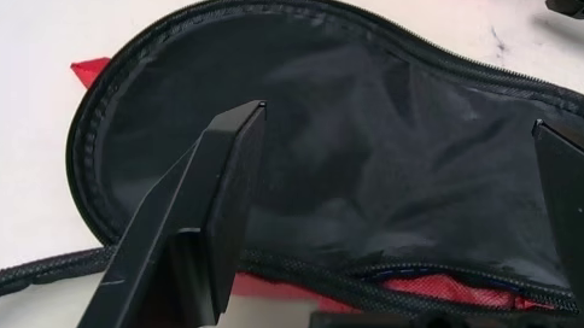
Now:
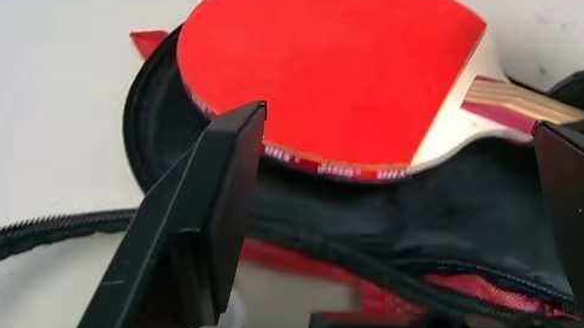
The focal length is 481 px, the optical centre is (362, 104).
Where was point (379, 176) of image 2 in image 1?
moved
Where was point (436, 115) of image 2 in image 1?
moved
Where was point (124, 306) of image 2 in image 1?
on the gripper
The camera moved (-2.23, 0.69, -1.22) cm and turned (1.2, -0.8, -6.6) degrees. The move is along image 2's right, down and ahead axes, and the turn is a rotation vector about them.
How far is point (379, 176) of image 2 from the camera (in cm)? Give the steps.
Same point in image 1: it moved, so can't triangulate
Depth by eye ≈ 20.6 cm
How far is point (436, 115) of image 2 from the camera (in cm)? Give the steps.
Same point in image 1: it moved, so can't triangulate
Depth by eye ≈ 22.6 cm
